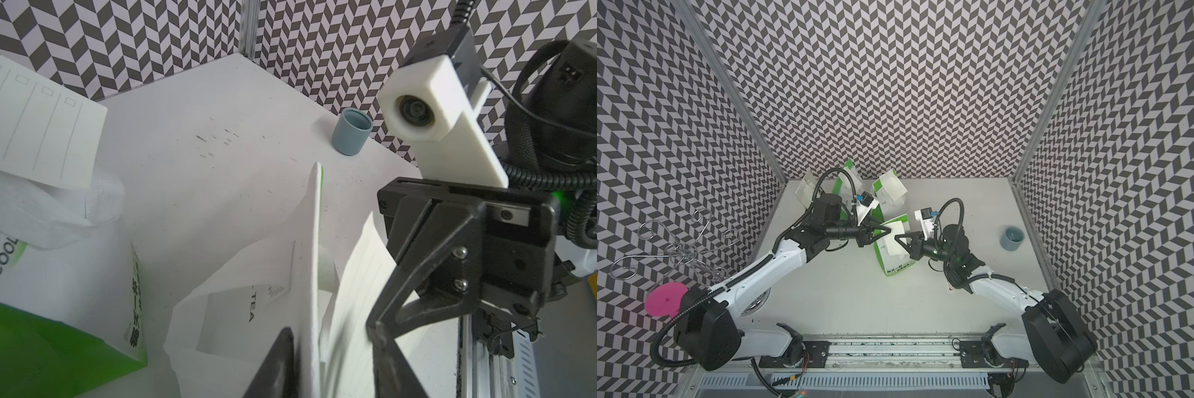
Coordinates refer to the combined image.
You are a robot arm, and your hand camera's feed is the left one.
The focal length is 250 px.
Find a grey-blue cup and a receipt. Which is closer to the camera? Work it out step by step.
Grey-blue cup: at (351, 137), depth: about 53.6 cm
Receipt: at (353, 290), depth: about 11.6 cm
Compare the depths: 11.6 < 53.6
Closer: receipt
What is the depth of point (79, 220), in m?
0.162
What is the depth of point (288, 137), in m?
0.545
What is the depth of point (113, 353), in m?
0.195
